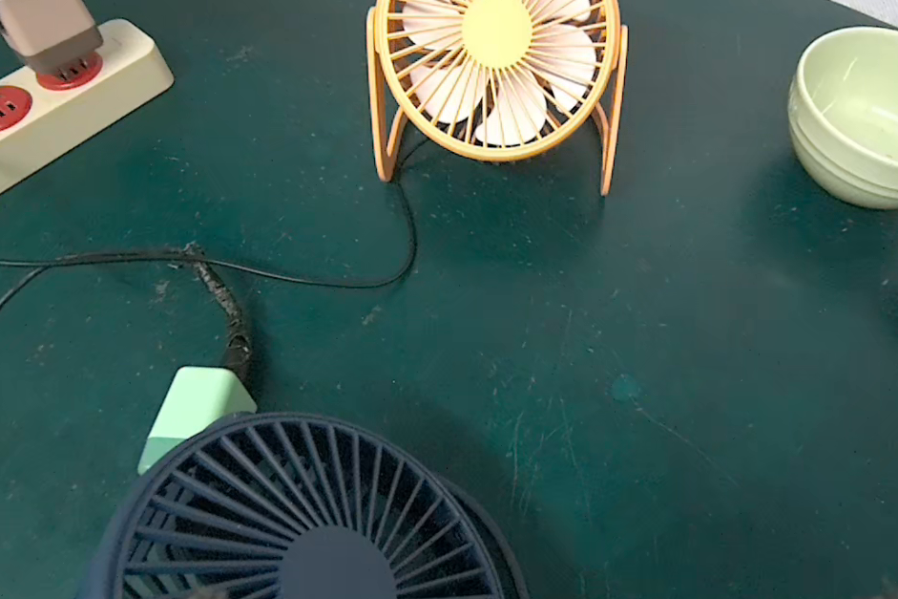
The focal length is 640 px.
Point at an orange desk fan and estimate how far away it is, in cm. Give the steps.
Position in the image: (496, 25)
Edges: (366, 34), (626, 51)
Apparent span = √((626 − 366)² + (51 − 34)²) = 261 px
True span ≈ 14.2 cm
Depth = focal length × true span ÷ apparent span = 640 × 14.2 ÷ 261 = 34.8 cm
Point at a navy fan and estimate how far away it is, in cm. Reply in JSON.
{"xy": [334, 593], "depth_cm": 19.3}
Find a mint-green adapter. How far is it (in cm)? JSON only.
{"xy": [191, 402], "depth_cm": 28.1}
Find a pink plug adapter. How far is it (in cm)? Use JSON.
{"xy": [38, 15], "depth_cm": 35.5}
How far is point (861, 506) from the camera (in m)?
0.32
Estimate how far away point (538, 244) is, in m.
0.39
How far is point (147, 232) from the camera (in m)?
0.38
